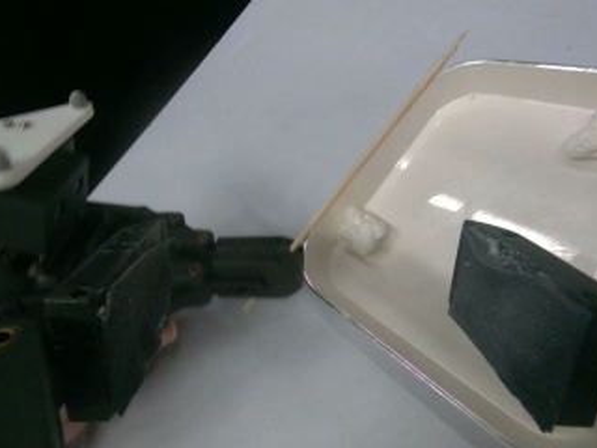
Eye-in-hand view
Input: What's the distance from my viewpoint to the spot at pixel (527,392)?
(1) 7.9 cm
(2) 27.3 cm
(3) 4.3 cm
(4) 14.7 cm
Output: 1
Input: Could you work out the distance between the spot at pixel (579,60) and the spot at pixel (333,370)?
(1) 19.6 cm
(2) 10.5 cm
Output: 1
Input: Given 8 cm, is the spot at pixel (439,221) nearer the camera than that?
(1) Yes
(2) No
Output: 2
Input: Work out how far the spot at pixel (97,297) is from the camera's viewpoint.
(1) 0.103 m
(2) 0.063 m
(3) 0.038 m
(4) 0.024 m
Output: 2
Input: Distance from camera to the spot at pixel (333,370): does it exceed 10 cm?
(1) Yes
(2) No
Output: 1
